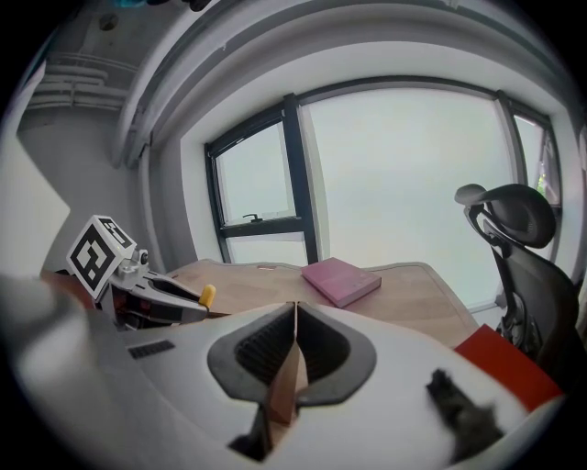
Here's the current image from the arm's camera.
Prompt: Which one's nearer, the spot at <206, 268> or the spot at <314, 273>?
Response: spot at <314, 273>

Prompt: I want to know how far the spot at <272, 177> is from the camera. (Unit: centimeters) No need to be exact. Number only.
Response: 100

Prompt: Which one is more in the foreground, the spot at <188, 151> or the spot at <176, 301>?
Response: spot at <176, 301>

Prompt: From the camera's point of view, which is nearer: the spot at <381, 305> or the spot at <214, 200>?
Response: spot at <381, 305>

